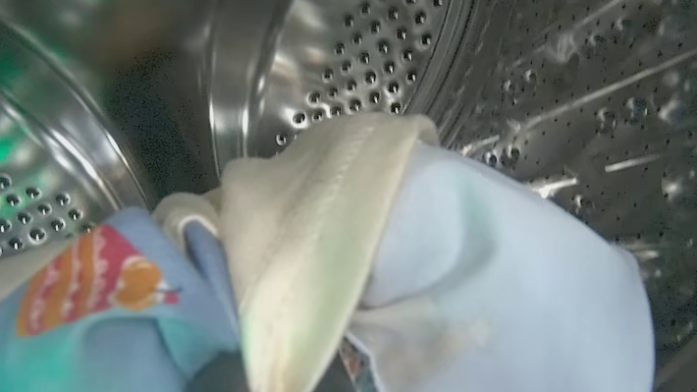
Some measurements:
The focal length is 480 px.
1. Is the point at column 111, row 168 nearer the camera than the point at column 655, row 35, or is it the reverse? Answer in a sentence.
The point at column 655, row 35 is nearer the lens.
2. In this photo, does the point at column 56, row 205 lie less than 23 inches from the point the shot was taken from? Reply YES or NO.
YES
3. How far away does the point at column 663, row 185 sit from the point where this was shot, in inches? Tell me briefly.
Roughly 9.9 inches from the viewpoint.
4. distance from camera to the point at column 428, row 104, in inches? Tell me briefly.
14.8 inches, roughly.
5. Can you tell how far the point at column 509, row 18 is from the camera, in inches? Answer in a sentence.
It's 13.3 inches away.
